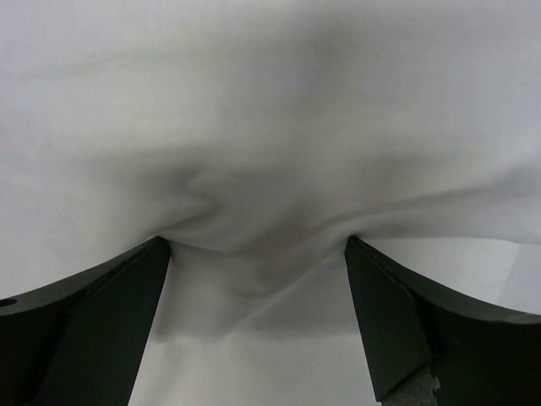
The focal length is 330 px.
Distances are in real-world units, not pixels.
Question: Point 505,63 and point 451,384: distance?
Answer: The vector from point 505,63 to point 451,384 has a length of 10.9 centimeters.

Question: Guess how far point 505,63 is from the lens.
Answer: In camera coordinates, point 505,63 has a depth of 11.5 centimeters.

Question: What is the true 3D distance from point 391,254 to point 491,103?
Answer: The actual distance between point 391,254 and point 491,103 is close to 7.1 centimeters.

